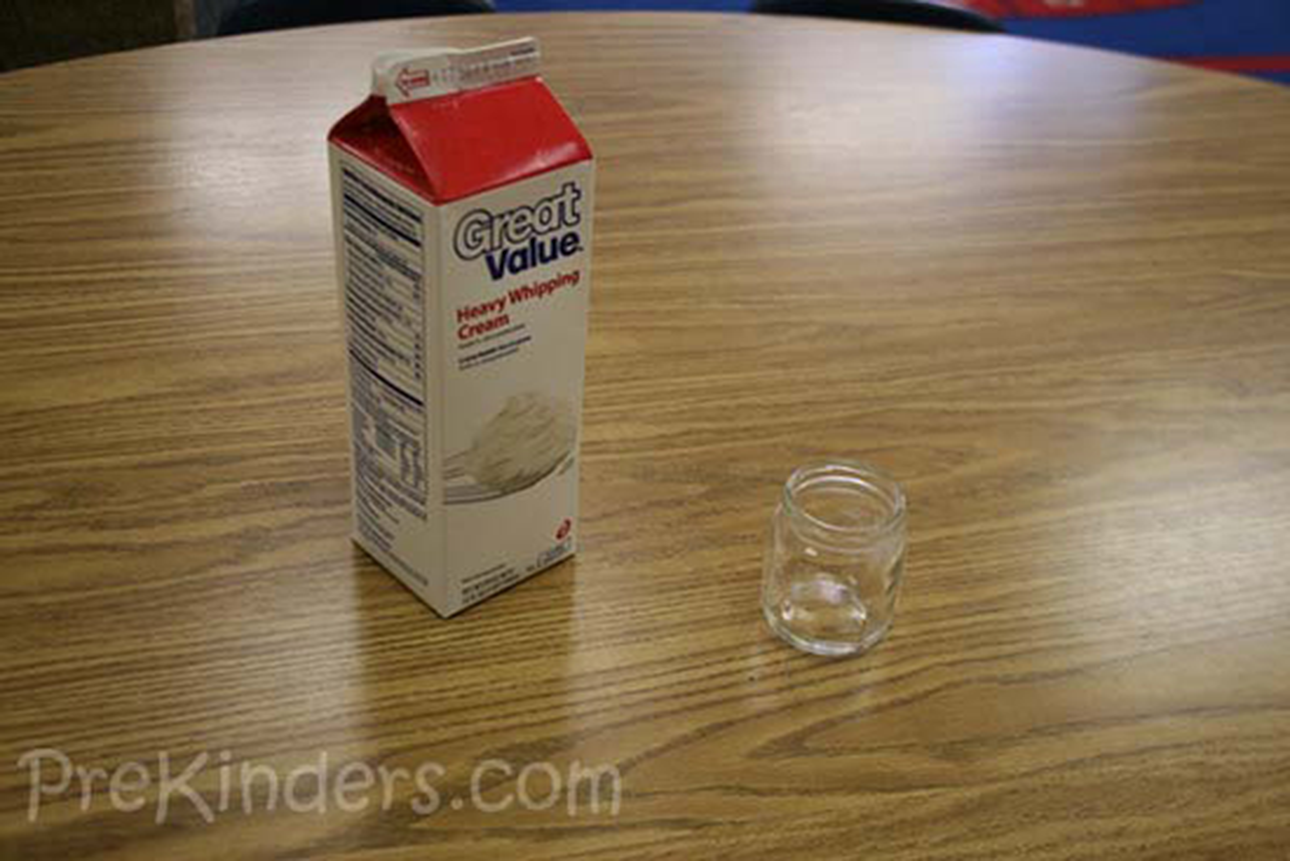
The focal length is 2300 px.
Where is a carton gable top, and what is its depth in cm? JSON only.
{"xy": [460, 120], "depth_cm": 81.4}
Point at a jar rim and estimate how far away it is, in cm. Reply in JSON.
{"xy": [861, 482], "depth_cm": 95.8}
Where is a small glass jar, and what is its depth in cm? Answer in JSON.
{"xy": [836, 559], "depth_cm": 92.0}
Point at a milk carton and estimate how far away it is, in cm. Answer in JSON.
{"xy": [465, 317], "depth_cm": 83.5}
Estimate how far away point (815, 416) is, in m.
1.059
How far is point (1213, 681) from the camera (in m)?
0.912
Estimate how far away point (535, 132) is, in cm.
82.9
